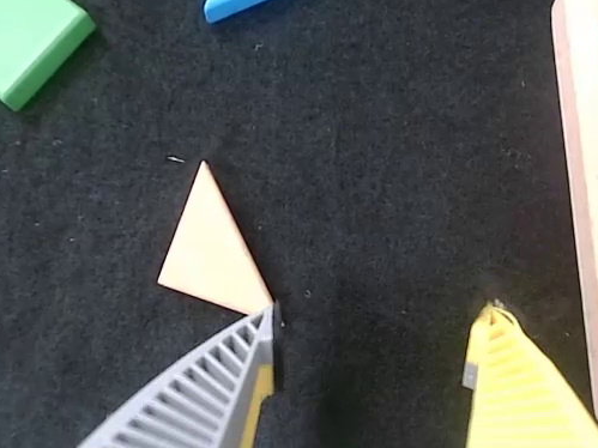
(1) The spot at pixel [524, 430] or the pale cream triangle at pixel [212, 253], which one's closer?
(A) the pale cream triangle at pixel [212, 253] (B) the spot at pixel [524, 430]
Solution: B
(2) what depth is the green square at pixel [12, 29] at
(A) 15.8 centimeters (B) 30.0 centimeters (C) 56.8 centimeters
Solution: A
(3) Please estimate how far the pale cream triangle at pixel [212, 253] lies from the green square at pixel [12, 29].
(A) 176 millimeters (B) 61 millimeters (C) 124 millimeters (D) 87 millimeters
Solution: D
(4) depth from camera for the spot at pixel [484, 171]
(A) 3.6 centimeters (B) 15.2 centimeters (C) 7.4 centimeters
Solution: B
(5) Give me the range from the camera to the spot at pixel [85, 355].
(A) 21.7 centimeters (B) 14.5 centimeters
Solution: B
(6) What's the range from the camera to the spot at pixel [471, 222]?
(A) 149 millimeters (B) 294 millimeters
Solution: A
